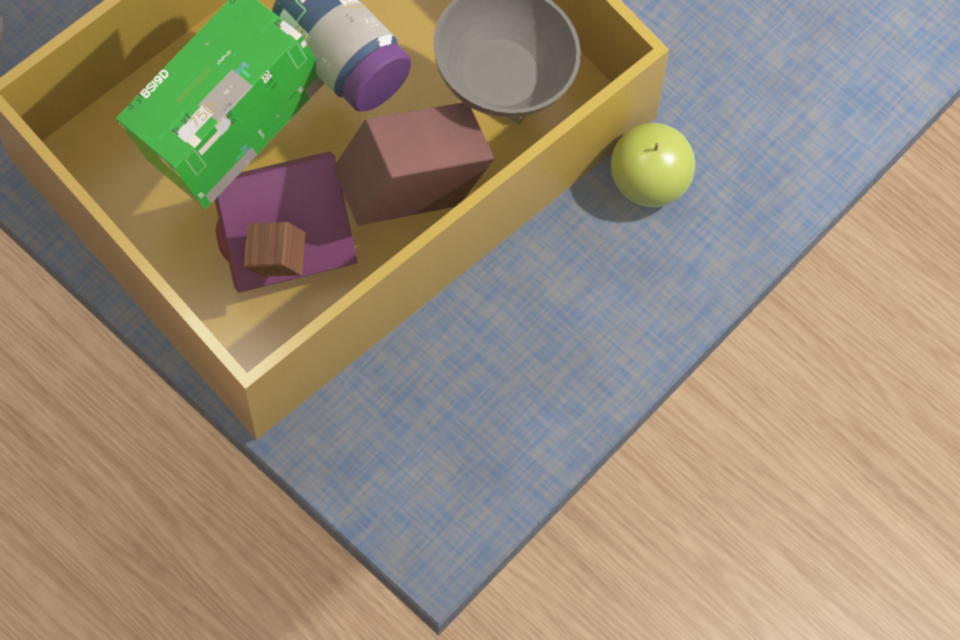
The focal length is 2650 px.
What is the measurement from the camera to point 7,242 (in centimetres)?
300.4

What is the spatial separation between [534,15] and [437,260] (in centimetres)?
20.1

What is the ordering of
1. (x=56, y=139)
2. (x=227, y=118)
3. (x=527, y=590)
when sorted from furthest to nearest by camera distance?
(x=527, y=590) > (x=56, y=139) > (x=227, y=118)

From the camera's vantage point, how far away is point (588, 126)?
6.374 feet

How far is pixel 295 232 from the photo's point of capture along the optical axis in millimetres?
1931

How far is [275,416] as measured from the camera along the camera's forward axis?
6.384 feet

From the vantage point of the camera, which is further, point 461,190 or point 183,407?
point 183,407

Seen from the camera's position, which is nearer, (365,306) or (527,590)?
(365,306)

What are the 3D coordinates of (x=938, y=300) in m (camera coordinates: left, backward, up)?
(-0.518, -2.996, 0.022)

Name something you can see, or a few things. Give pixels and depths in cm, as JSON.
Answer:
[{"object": "box", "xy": [293, 202], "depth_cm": 195.9}, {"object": "cube", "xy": [274, 249], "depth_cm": 191.7}]

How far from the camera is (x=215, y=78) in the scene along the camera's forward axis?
74.21 inches

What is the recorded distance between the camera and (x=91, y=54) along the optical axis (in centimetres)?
198.0

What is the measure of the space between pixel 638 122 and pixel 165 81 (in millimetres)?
372

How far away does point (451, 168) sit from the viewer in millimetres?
1918

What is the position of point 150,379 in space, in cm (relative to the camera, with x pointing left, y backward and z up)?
(36.7, -295.1, -6.6)

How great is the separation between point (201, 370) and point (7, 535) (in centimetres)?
100.5

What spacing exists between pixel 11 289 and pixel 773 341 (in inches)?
33.83

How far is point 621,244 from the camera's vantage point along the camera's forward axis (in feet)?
6.610
